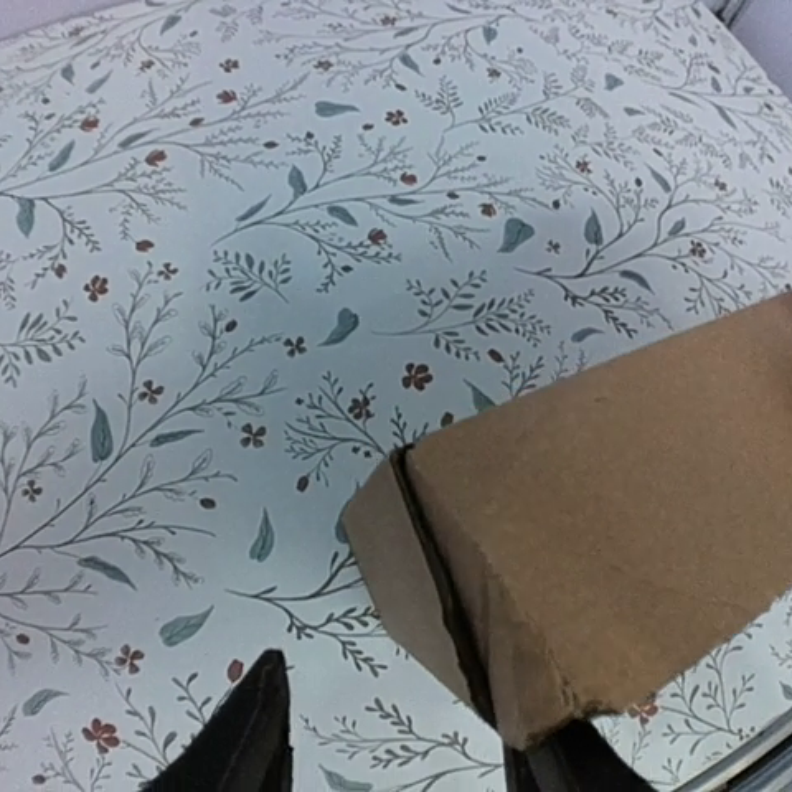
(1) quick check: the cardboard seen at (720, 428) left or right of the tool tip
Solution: right
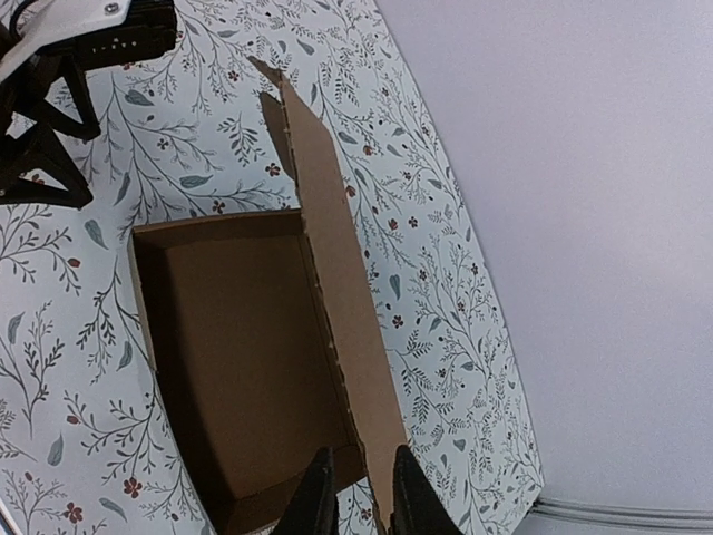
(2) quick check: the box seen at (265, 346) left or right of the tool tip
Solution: left
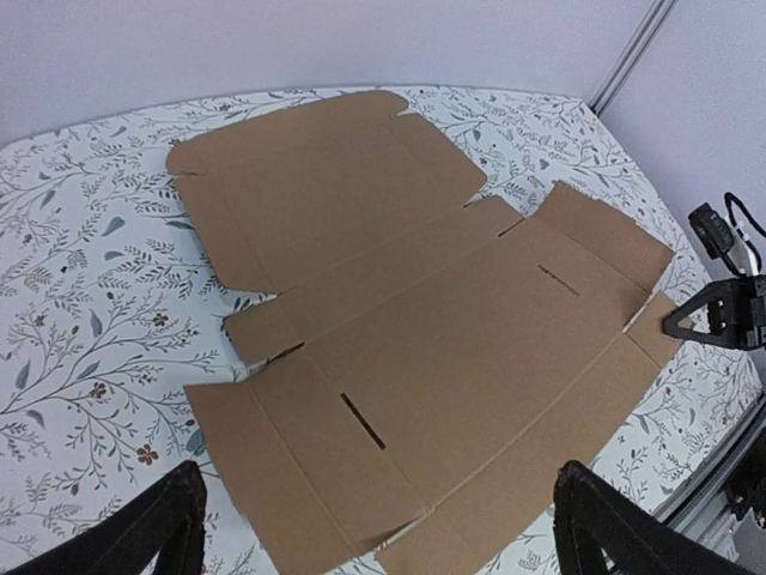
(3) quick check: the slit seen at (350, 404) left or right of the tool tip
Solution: left
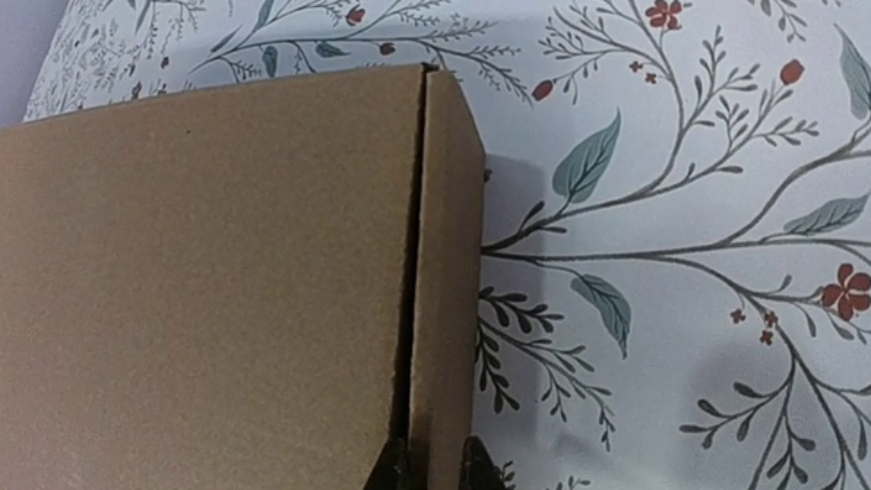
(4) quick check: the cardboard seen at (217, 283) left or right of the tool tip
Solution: left
